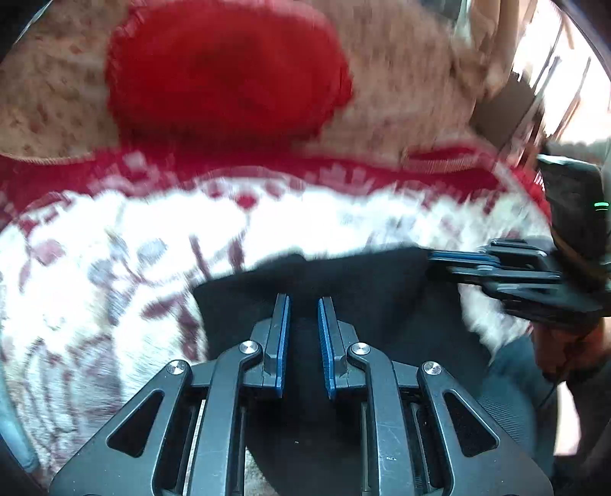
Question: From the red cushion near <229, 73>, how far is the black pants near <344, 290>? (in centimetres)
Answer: About 31.5 centimetres.

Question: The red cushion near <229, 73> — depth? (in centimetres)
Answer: Roughly 24.6 centimetres from the viewpoint.

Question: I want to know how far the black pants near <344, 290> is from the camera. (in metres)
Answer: I'd say 0.143 metres.

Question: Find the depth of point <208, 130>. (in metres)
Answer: 0.290 metres.

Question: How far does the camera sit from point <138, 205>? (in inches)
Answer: Around 6.9 inches.

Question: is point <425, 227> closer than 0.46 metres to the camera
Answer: yes

